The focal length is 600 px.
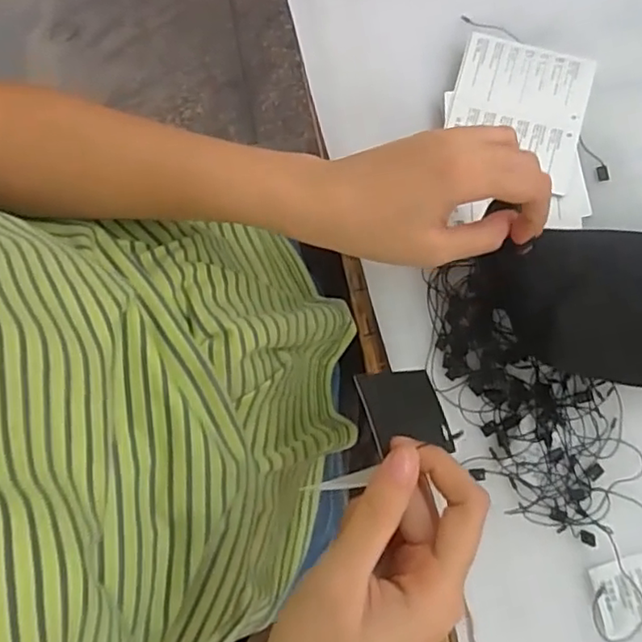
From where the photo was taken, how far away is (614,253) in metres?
0.338

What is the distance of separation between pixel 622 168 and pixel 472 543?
0.887 ft

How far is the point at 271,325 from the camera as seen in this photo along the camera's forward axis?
0.371 m

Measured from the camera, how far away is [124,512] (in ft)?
1.042

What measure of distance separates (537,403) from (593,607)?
122mm

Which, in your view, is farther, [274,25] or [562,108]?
[274,25]

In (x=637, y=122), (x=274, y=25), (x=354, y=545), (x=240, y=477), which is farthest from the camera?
(x=274, y=25)

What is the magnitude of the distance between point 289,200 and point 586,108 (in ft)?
0.753

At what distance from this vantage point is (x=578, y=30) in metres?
0.384

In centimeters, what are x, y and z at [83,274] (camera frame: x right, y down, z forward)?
(-10.6, -2.5, 30.5)

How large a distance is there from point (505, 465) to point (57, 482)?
25.3 centimetres

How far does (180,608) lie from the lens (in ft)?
1.158

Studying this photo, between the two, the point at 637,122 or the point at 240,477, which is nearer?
the point at 240,477

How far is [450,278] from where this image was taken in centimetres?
40.3

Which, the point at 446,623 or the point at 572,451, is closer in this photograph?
the point at 446,623

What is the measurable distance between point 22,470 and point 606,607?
330 millimetres

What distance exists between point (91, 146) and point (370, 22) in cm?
22.2

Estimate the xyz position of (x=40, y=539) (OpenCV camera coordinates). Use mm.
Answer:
(-96, 74, 258)

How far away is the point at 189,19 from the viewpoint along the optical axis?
1.294 metres

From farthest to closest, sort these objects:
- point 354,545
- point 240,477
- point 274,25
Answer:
point 274,25 → point 240,477 → point 354,545

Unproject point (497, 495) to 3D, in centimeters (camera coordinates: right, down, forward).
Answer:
(11.5, 10.8, 39.8)

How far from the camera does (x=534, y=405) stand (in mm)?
389

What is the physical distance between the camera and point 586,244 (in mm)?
344
